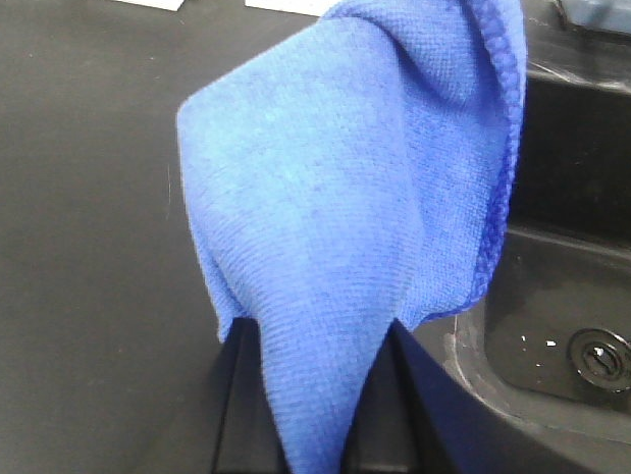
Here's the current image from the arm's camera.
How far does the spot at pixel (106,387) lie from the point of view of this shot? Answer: About 34.7 cm.
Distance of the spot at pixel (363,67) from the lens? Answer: Looks like 10.8 cm.
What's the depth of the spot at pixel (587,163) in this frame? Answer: It's about 65.0 cm away.
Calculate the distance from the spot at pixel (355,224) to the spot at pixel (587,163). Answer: Roughly 64.8 cm.
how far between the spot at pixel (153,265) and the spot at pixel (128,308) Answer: I get 4.0 cm.
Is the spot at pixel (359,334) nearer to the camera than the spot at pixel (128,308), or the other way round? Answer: I'd say the spot at pixel (359,334).
